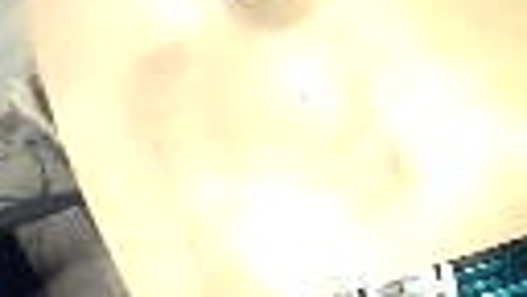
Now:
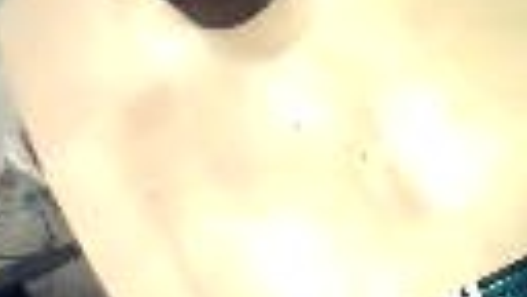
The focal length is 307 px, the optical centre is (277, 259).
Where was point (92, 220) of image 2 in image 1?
[95, 165]
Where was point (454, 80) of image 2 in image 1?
[455, 73]
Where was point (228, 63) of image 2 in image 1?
[241, 31]
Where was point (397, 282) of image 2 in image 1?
[377, 254]
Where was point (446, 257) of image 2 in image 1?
[427, 236]
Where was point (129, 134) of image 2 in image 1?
[141, 86]
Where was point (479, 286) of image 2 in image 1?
[454, 269]
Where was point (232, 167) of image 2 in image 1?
[236, 127]
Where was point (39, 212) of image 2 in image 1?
[38, 158]
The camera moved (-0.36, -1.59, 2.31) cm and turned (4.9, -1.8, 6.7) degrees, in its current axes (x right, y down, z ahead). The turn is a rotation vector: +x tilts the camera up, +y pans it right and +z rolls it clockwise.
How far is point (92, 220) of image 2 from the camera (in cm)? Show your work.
Match in image 1: (95, 165)
Lens distortion: too large to triangulate
Depth ≈ 38.4 cm
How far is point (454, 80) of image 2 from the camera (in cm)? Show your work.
Match in image 1: (455, 73)
Lens distortion: too large to triangulate
Depth ≈ 24.9 cm
